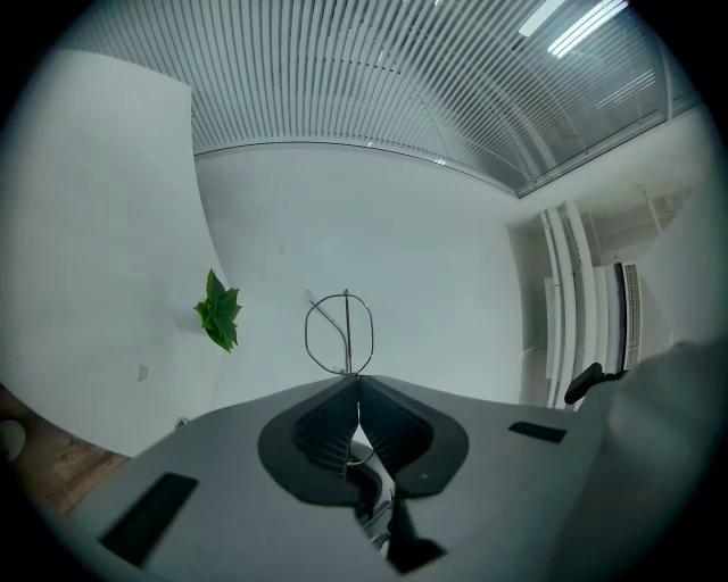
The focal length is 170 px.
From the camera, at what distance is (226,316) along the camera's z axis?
33.8 cm

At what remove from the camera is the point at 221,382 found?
0.502m

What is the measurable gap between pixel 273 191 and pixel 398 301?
678mm

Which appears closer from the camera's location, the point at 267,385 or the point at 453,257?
the point at 267,385

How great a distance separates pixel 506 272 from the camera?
3.067 feet

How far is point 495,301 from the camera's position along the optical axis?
880 millimetres

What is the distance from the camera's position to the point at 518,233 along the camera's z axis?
1.033m

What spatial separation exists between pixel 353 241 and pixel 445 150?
0.534 m

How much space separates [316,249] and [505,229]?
126.9cm

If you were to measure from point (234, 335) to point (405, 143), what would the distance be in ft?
2.657

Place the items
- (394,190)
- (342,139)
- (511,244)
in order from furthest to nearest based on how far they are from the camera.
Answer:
(511,244)
(394,190)
(342,139)

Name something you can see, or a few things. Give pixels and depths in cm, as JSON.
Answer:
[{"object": "plant", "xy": [218, 310], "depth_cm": 31.5}]

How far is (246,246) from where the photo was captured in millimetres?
595

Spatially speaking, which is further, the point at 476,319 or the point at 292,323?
the point at 476,319

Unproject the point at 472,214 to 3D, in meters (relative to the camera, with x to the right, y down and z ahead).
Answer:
(0.623, -0.439, 0.853)

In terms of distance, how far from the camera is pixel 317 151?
495 mm

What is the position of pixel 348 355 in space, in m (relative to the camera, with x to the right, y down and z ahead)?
(-0.064, 0.257, 0.647)

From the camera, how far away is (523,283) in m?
0.983
